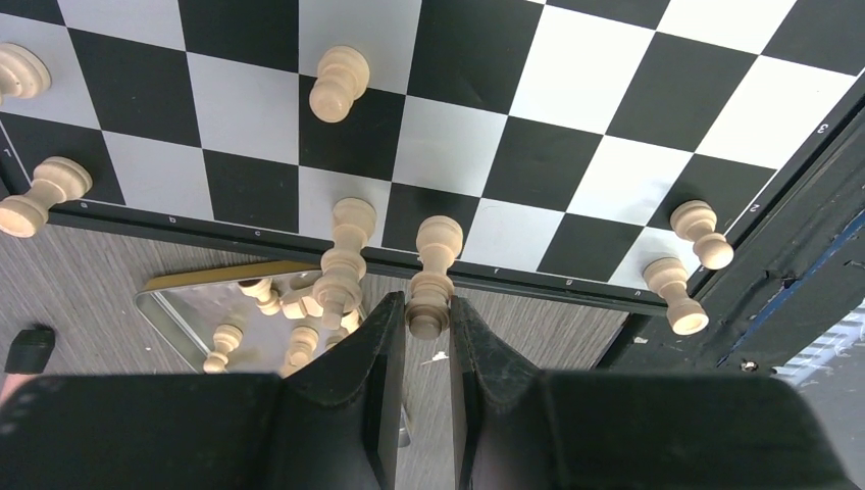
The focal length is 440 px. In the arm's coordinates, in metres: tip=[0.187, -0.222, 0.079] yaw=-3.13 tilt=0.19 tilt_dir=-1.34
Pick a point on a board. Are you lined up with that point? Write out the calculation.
Board: at (557, 116)
Spot straight below the gripper: (424, 273)
Offset right in the picture ≈ 0.045 m
Offset up in the picture ≈ 0.047 m
Picture right, in the arm's axes = (cos(yaw), sin(yaw)) = (cos(-3.13), sin(-3.13)) = (-1.000, -0.012)
Picture up, in the arm's axes = (-sin(yaw), cos(yaw)) = (0.012, -1.000)
Move = offset right · picture right + offset up · picture up = 0.045 · (-1.000, -0.012) + 0.047 · (0.012, -1.000) = (-0.044, -0.048) m
New position = tip + move = (0.187, -0.222) + (-0.044, -0.048) = (0.143, -0.270) m
Distance to move = √((-0.044)² + (-0.048)²) = 0.065 m
Lined up (within 0.02 m)? 0.065 ≥ 0.02, so no
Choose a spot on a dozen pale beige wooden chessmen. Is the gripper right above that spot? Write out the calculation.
Dozen pale beige wooden chessmen: at (440, 234)
Spot straight below the gripper: (424, 273)
Offset right in the picture ≈ 0.005 m
Offset up in the picture ≈ 0.008 m
Picture right, in the arm's axes = (cos(yaw), sin(yaw)) = (cos(-3.13), sin(-3.13)) = (-1.000, -0.012)
Picture up, in the arm's axes = (-sin(yaw), cos(yaw)) = (0.012, -1.000)
Move = offset right · picture right + offset up · picture up = 0.005 · (-1.000, -0.012) + 0.008 · (0.012, -1.000) = (-0.005, -0.008) m
New position = tip + move = (0.187, -0.222) + (-0.005, -0.008) = (0.182, -0.230) m
Distance to move = √((-0.005)² + (-0.008)²) = 0.009 m
Lined up (within 0.02 m)? 0.009 < 0.02, so yes
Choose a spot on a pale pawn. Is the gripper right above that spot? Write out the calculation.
Pale pawn: at (695, 218)
Spot straight below the gripper: (424, 273)
Offset right in the picture ≈ 0.104 m
Offset up in the picture ≈ 0.010 m
Picture right, in the arm's axes = (cos(yaw), sin(yaw)) = (cos(-3.13), sin(-3.13)) = (-1.000, -0.012)
Picture up, in the arm's axes = (-sin(yaw), cos(yaw)) = (0.012, -1.000)
Move = offset right · picture right + offset up · picture up = 0.104 · (-1.000, -0.012) + 0.010 · (0.012, -1.000) = (-0.104, -0.011) m
New position = tip + move = (0.187, -0.222) + (-0.104, -0.011) = (0.083, -0.233) m
Distance to move = √((-0.104)² + (-0.011)²) = 0.105 m
Lined up (within 0.02 m)? 0.105 ≥ 0.02, so no
